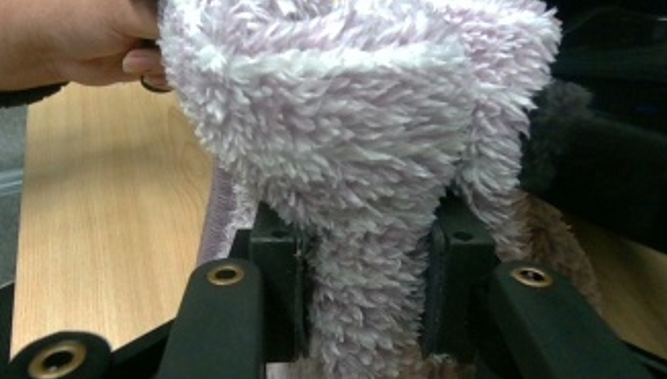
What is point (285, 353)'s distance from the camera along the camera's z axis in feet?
0.270

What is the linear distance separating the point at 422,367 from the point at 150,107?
0.367 m

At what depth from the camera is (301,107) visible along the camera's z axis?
0.074 metres

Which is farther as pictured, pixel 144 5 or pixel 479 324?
pixel 144 5

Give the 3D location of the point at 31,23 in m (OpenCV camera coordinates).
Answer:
(-0.168, -0.092, 0.236)

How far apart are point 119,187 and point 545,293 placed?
312 millimetres

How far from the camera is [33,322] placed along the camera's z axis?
239 millimetres

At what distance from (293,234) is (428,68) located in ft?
0.118

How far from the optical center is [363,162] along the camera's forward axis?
7.7 cm

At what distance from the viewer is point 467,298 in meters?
0.080

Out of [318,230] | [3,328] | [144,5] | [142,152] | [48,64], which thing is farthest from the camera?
[142,152]

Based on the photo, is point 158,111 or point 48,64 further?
point 158,111

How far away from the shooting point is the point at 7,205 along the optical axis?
1.100m

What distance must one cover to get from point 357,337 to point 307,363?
1.2 cm

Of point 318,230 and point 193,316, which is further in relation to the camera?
point 318,230

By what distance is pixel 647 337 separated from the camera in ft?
0.854

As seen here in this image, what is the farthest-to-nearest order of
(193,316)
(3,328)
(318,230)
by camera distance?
(3,328)
(318,230)
(193,316)

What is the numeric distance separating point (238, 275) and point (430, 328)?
0.125ft

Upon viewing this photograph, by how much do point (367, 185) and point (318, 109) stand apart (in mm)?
16

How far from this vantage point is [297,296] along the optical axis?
0.264ft

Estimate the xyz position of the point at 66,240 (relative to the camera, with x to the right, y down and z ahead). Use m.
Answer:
(-0.174, 0.033, 0.280)

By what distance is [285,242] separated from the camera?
77mm

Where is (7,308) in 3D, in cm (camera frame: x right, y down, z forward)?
(-22.9, 8.3, 29.7)
